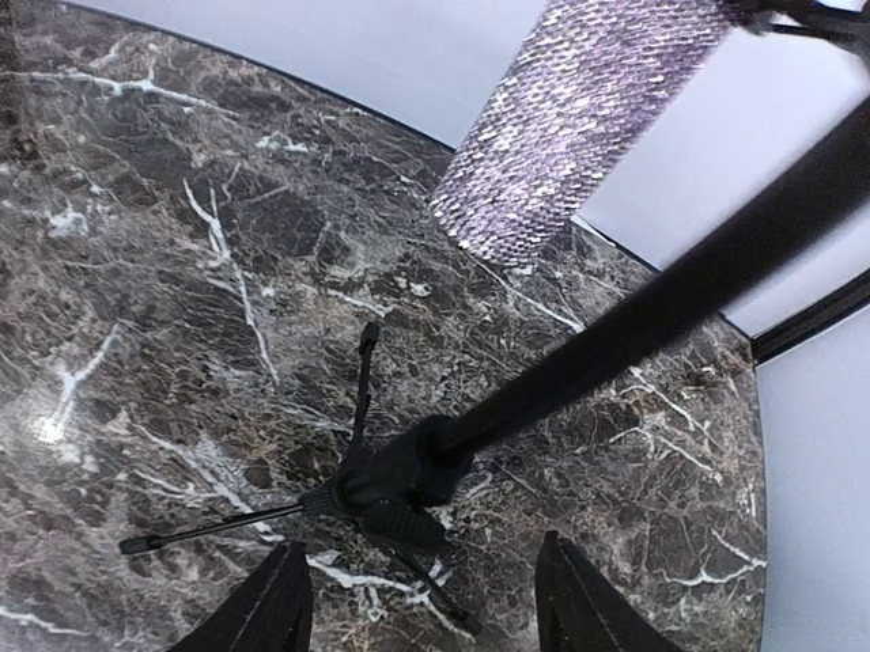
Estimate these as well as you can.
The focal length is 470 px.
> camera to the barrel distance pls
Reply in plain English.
Along the camera's viewing axis, the barrel is 9.6 cm out.
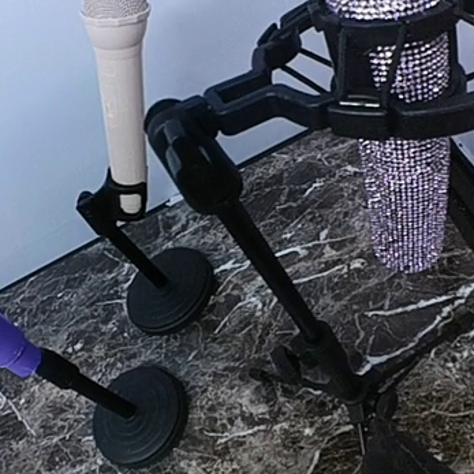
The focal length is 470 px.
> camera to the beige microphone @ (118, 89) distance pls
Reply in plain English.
Along the camera's viewing axis, the beige microphone @ (118, 89) is 33.8 cm out.
